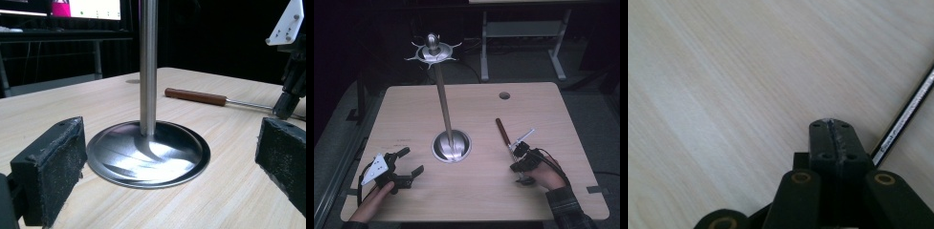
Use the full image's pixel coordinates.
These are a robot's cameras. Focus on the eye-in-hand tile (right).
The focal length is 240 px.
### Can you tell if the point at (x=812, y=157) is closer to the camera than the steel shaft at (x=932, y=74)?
yes

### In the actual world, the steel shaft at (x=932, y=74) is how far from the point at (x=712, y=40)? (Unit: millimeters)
107 mm

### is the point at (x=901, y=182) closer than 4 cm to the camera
no

